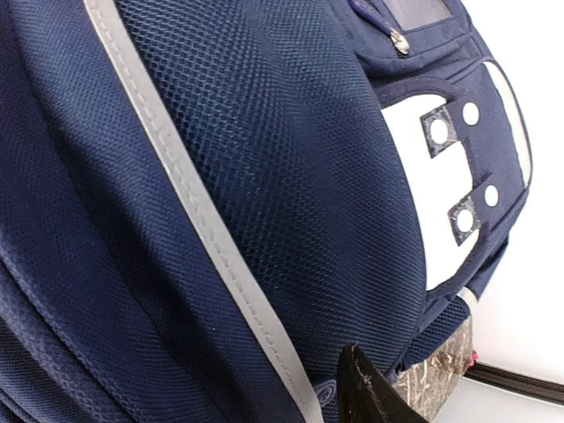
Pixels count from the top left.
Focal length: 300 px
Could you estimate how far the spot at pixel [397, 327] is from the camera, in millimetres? 125mm
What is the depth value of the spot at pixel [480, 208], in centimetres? 16.2cm
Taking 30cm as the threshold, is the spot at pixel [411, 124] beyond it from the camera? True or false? false
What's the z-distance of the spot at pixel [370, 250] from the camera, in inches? 4.5in
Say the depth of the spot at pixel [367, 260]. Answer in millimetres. 113mm
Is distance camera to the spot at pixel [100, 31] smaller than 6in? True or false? true
